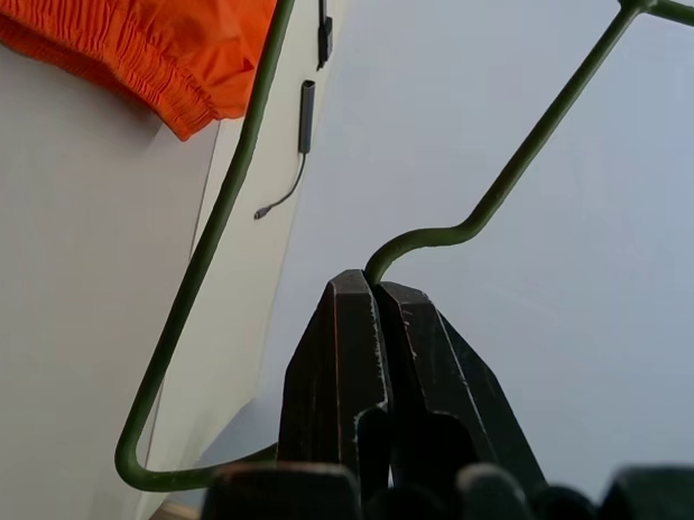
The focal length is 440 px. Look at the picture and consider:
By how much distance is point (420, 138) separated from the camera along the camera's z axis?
70.6 cm

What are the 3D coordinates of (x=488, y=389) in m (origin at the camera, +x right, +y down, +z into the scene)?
(0.020, 0.018, 0.064)

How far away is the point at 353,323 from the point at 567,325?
0.717 metres

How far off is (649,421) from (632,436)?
3.4 cm

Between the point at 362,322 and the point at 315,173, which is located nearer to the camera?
the point at 362,322

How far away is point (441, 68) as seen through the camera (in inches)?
27.35

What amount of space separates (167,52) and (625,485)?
0.237 metres

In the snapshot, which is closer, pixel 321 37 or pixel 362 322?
pixel 362 322

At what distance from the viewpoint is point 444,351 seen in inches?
2.67

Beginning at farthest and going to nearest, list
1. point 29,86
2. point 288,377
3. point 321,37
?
point 321,37, point 29,86, point 288,377

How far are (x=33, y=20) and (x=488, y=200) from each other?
17.3 centimetres

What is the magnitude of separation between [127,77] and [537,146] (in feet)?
0.594

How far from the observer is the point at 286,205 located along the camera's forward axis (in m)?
0.694

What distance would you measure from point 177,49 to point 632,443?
0.815 m

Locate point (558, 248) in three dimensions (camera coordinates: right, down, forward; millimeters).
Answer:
(324, -19, 686)

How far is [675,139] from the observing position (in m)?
0.654

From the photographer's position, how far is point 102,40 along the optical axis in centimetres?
18.0

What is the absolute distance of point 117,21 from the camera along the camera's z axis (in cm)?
18.4

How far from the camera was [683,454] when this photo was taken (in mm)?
694

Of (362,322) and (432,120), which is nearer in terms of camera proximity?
(362,322)

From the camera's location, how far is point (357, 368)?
63 mm

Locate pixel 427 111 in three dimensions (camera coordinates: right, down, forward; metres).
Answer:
(0.127, -0.234, 0.702)

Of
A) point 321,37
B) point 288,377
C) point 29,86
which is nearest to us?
point 288,377
